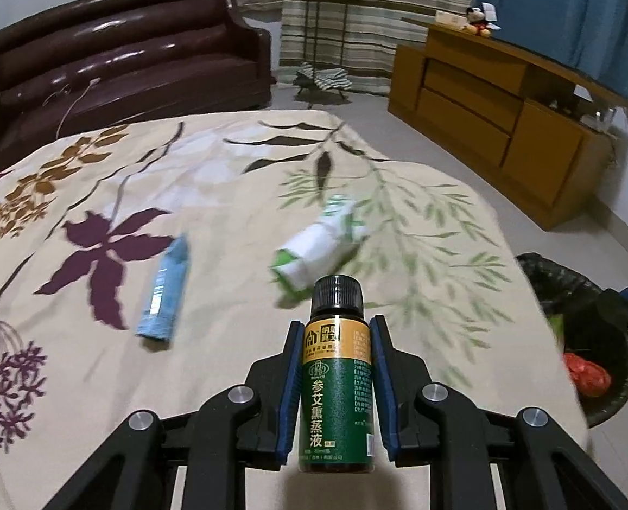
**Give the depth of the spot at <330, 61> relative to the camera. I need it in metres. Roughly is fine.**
about 2.1 m

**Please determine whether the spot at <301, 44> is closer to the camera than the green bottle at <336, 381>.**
no

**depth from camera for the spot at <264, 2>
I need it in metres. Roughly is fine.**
about 2.0 m

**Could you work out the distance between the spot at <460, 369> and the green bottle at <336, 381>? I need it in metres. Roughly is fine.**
about 0.1 m

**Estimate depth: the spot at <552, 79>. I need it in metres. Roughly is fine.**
about 1.0 m

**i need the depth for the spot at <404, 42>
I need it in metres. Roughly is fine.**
about 2.0 m

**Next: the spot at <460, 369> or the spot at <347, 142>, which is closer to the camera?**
the spot at <460, 369>

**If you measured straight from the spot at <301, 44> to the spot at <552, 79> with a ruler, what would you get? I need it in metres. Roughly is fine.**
about 1.8 m

